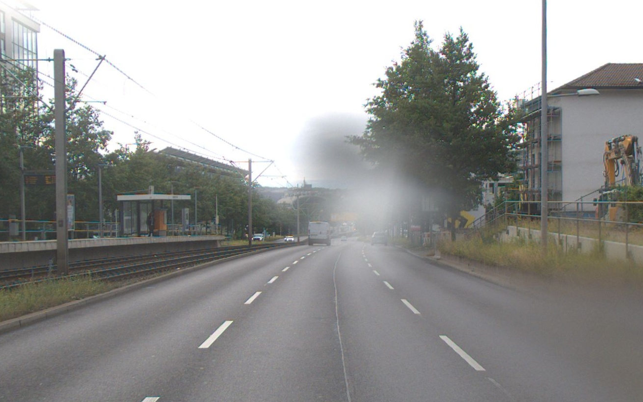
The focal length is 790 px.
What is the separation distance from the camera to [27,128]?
207 feet

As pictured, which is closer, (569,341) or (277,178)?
(569,341)

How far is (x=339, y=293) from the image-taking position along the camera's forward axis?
19724 millimetres

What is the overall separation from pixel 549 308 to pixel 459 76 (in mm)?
28130

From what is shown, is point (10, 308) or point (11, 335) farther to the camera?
point (10, 308)

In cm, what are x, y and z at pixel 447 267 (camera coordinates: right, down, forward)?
(543, 273, 3399)

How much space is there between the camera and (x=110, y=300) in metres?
16.6

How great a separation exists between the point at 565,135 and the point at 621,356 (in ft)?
174

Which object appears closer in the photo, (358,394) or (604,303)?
(358,394)

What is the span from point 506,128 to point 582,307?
27.4 m

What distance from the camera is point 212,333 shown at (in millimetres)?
12221

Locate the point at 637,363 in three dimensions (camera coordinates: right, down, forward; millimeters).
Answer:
(3923, 1925, 9737)

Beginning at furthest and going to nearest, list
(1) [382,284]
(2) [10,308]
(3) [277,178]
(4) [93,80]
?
1. (3) [277,178]
2. (4) [93,80]
3. (1) [382,284]
4. (2) [10,308]

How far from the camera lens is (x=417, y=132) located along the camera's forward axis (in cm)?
4538

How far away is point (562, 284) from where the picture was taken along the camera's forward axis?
1837cm

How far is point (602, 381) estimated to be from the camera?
333 inches

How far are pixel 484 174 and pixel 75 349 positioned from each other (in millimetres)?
36125

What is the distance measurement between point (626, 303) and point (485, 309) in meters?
2.98

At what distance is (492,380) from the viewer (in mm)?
8515

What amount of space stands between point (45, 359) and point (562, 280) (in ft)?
41.6

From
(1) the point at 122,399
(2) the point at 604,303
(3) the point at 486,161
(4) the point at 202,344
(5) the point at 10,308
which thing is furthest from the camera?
(3) the point at 486,161

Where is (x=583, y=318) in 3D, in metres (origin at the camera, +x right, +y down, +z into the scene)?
(4.93, 2.11, 14.81)

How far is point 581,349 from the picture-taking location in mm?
10858
